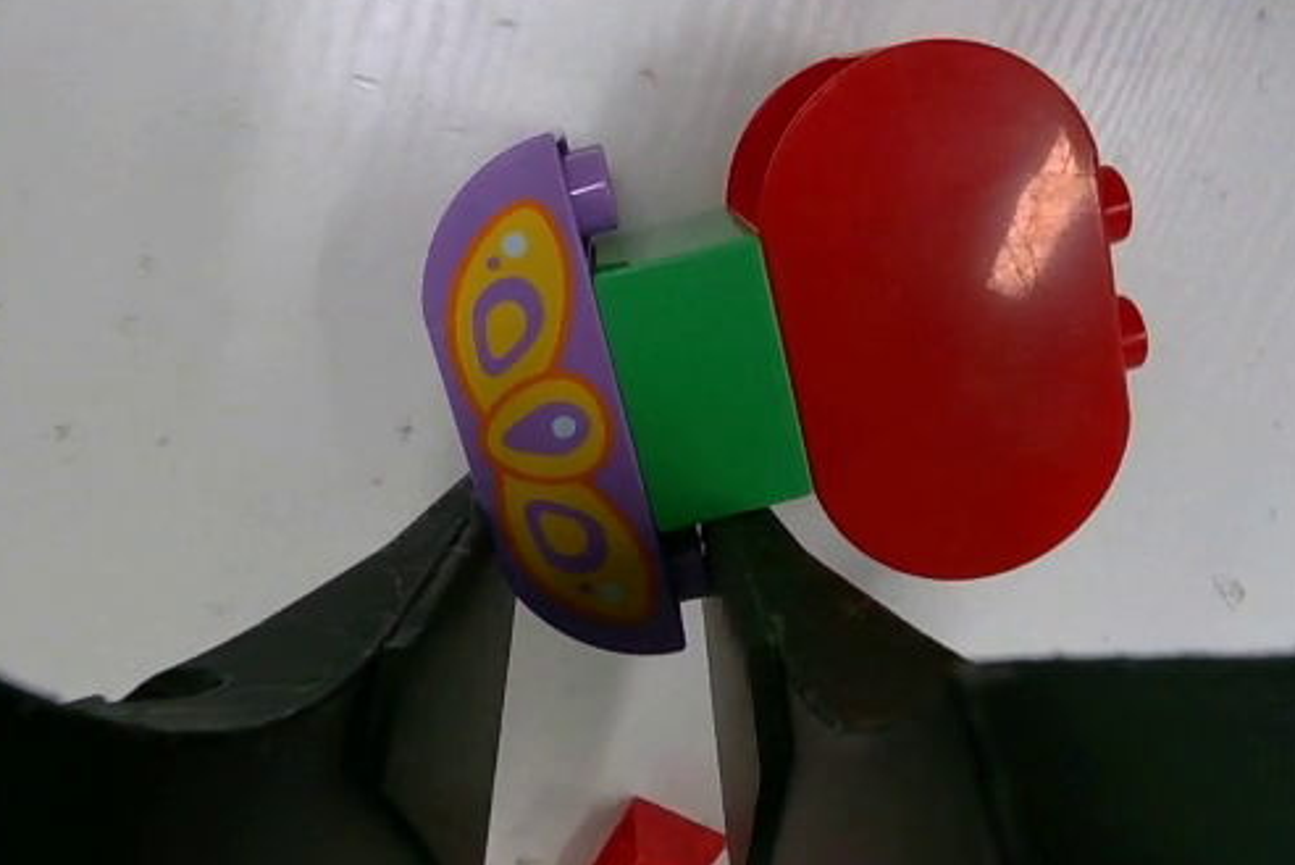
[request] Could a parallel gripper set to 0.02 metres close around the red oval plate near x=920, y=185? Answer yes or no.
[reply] No.
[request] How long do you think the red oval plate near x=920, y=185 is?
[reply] Looks like 0.060 metres.
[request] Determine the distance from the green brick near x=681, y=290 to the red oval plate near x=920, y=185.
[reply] My estimate is 0.027 metres.
